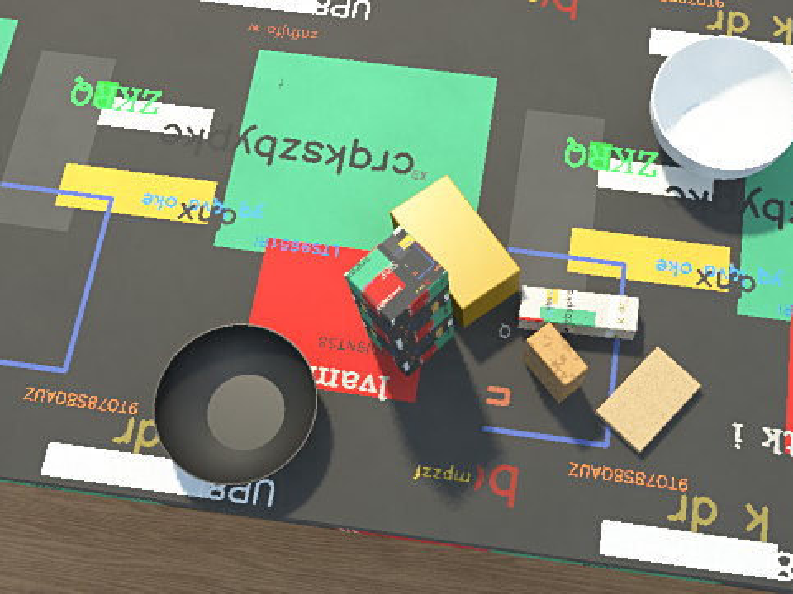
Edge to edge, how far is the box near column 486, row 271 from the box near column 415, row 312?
around 0.3 inches

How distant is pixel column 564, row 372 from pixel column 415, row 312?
around 4.5 inches

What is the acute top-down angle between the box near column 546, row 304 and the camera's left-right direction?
around 7 degrees

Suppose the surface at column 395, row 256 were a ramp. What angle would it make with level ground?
around 0 degrees

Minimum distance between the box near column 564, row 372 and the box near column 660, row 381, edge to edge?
around 0.8 inches

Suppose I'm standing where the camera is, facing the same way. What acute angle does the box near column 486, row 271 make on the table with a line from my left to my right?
around 56 degrees

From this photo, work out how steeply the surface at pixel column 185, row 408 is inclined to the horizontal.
around 37 degrees

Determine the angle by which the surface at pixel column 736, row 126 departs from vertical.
around 89 degrees

